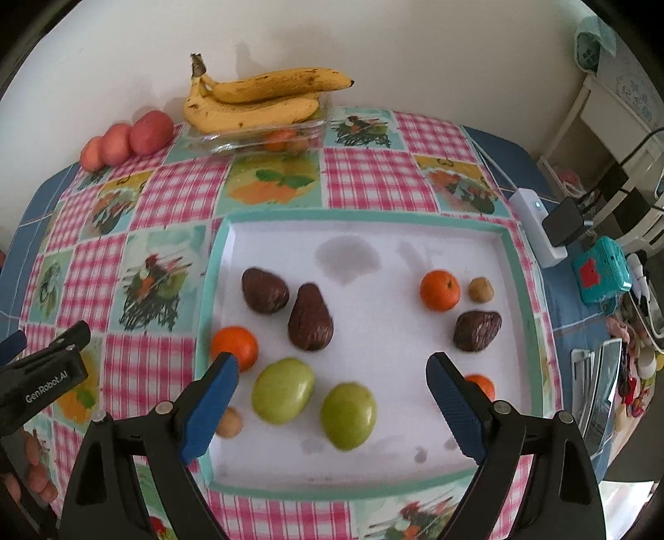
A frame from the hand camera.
Q: Say the depth of the spot at (220, 202). In cm, please.
A: 25.0
Q: What's the camera's distance to the spot at (337, 389) in cm?
A: 16.3
Q: Tell me the distance from the viewpoint to the spot at (250, 193). In cm, please.
A: 25.7
Q: Where along the depth axis is the spot at (399, 252), counting from the camera in cm?
A: 23.6
Q: Farther one, the spot at (228, 492) or the spot at (213, 81)?
A: spot at (213, 81)
Q: In this picture, how far from the camera is the spot at (408, 104) in cm?
A: 34.9
Q: Report the point-to-point distance between the spot at (250, 193) and the spot at (220, 202). In cm, please.
A: 3.5
